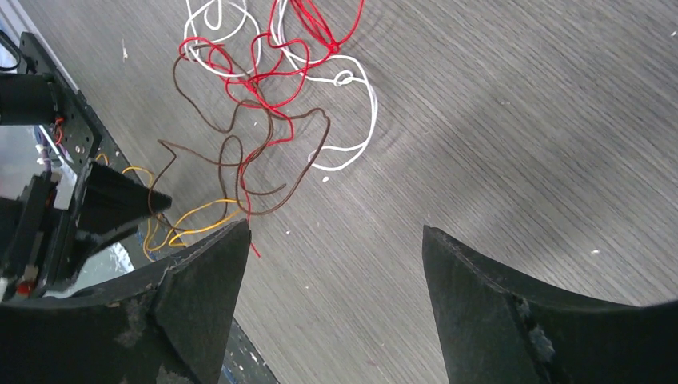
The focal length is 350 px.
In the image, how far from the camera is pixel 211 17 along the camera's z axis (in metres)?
0.293

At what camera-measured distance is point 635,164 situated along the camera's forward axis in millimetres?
169

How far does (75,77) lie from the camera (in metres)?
0.426

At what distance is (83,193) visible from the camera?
0.260m

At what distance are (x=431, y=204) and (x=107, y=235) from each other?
247 mm

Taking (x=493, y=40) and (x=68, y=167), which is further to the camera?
(x=68, y=167)

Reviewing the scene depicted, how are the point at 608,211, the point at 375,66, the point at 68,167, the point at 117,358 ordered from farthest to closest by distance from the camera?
the point at 68,167, the point at 375,66, the point at 608,211, the point at 117,358

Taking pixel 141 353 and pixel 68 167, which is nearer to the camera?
pixel 141 353

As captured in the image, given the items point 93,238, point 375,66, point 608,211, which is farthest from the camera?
point 93,238

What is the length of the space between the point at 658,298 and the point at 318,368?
246 millimetres

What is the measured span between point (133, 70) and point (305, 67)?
8.94 inches

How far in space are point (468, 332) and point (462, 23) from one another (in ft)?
0.564

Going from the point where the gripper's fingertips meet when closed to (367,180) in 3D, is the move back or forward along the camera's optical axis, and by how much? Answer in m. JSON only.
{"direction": "forward", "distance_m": 0.097}

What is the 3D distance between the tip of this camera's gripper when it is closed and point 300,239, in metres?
0.144

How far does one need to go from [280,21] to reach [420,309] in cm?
23.4

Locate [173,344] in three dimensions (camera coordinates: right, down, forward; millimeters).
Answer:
(-41, 37, 84)

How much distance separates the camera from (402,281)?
0.247 m

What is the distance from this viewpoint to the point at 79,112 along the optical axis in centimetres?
41.9

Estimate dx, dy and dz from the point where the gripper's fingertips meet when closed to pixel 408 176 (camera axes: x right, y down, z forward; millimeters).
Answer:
(48, -28, 81)

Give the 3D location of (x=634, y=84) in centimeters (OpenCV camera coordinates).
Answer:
(14.0, -5.2, 16.3)

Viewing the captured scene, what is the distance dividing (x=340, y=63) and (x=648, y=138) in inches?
6.98

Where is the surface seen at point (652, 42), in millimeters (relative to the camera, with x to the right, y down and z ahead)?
(143, -70, 158)

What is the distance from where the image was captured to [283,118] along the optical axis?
27.3 cm

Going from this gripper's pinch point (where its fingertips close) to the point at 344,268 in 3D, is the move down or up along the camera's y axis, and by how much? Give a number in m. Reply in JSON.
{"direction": "down", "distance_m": 0.042}

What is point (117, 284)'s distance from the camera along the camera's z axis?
83mm

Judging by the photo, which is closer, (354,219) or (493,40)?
(493,40)

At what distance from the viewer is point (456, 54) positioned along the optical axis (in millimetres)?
201
